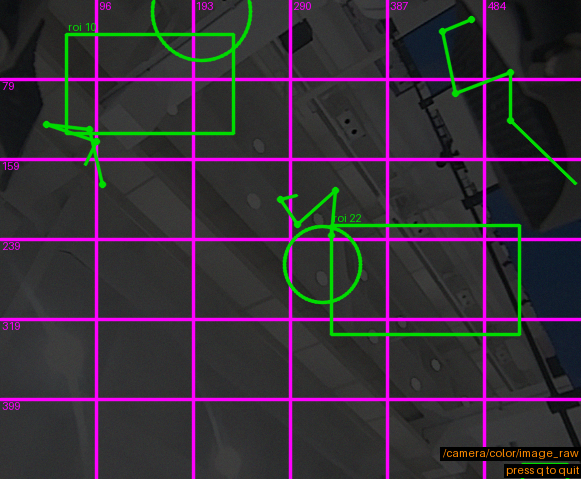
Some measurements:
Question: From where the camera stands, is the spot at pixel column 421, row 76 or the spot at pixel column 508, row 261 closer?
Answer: the spot at pixel column 508, row 261

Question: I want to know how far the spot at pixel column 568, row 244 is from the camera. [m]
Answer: 2.64 meters

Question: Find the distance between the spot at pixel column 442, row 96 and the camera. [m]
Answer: 4.01 meters

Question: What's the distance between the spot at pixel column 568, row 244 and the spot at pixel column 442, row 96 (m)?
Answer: 1.82 meters

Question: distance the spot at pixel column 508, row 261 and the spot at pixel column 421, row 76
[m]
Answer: 1.97 meters

